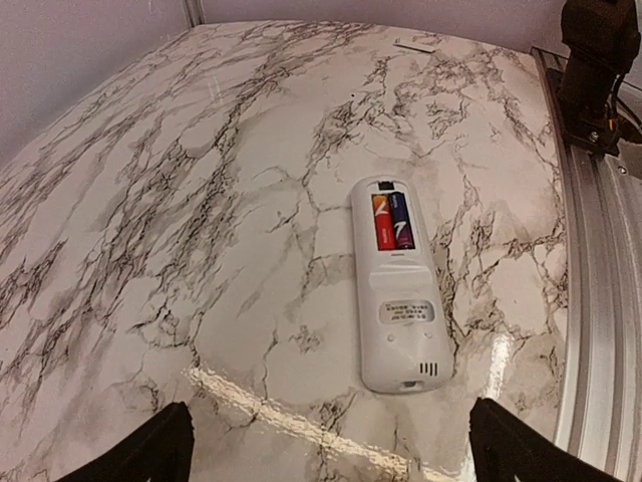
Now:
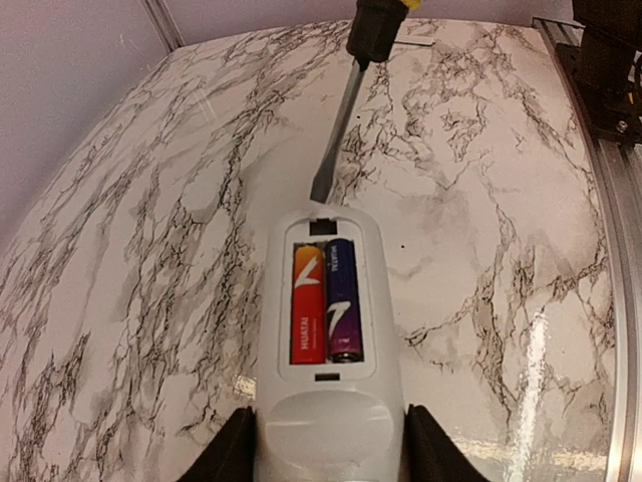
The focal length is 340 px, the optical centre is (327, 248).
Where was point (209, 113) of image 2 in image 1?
[218, 78]
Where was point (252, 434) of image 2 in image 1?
on the gripper
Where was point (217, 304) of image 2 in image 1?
[193, 221]
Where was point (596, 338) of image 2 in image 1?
[548, 297]
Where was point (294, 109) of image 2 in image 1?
[296, 83]
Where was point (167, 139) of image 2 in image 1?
[175, 93]
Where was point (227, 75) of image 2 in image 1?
[241, 51]
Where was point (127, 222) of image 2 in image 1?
[125, 153]
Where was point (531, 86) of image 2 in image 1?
[515, 96]
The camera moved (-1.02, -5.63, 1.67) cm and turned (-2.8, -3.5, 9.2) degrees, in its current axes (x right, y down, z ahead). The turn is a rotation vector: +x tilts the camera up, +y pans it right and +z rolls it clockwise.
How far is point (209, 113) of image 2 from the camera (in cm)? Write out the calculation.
Match in image 1: (218, 78)
Lens distortion: too large to triangulate
Depth ≈ 38.1 cm
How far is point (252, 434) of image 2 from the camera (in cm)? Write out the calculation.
Match in image 1: it moves with the camera, so can't triangulate
Depth ≈ 8.8 cm
